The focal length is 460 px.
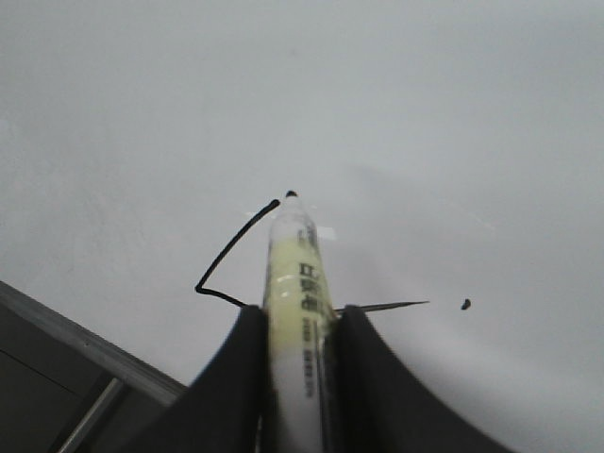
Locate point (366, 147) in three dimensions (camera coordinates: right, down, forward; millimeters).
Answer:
(28, -32, 213)

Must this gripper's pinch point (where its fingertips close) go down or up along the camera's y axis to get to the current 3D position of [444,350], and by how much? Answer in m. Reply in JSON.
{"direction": "down", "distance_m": 0.026}

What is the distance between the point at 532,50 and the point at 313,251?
11.7cm

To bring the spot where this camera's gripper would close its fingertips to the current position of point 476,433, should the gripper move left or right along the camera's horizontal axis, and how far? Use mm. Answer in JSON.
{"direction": "right", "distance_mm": 23}

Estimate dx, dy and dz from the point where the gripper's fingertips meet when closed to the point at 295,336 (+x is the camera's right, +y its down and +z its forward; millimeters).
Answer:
(-3, -7, -19)

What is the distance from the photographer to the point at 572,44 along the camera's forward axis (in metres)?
0.166

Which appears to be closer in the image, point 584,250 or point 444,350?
point 584,250

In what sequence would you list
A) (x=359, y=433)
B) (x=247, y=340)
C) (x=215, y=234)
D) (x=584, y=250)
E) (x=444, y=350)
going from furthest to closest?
(x=215, y=234) → (x=444, y=350) → (x=584, y=250) → (x=247, y=340) → (x=359, y=433)

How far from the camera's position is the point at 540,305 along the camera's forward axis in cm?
17.8

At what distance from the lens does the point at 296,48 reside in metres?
0.230

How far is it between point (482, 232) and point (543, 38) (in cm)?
7.5

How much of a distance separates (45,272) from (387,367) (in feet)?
1.215

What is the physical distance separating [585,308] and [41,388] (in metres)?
1.282

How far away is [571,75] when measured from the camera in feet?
0.549

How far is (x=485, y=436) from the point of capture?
6.3 cm

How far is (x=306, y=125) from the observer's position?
0.231 m

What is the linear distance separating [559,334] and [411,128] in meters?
0.099

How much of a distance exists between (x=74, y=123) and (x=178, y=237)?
13.2 cm

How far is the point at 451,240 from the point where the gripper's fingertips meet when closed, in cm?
10.0

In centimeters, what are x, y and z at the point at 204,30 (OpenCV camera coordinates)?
(-5.8, -10.5, 26.3)

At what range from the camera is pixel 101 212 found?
33.0 cm

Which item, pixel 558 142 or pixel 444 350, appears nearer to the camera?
pixel 558 142

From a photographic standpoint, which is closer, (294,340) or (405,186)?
(294,340)

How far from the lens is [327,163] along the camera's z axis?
22.5cm

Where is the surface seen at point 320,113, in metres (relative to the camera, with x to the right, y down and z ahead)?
(0.007, -0.050, 0.226)

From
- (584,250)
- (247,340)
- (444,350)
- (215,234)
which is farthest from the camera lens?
(215,234)

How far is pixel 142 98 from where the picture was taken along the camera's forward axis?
0.296m
